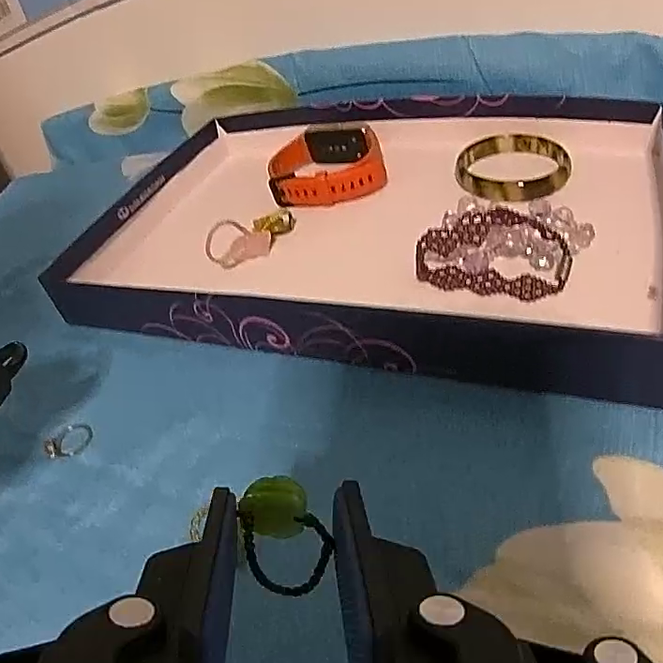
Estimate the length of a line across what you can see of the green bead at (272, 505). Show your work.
Physical size ≈ 1.4 cm
Opposite edges: (272, 476), (272, 537)
Apparent size = 537 - 476 = 61 px
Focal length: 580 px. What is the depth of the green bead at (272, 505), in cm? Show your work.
Depth = focal length × physical size / apparent size = 580 × 1.4 / 61 = 13.3 cm
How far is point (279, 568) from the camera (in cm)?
16.4
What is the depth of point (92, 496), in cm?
20.8
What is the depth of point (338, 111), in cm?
33.7
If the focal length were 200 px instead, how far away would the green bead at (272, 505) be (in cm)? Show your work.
Depth = focal length × physical size / apparent size = 200 × 1.4 / 61 = 4.6 cm
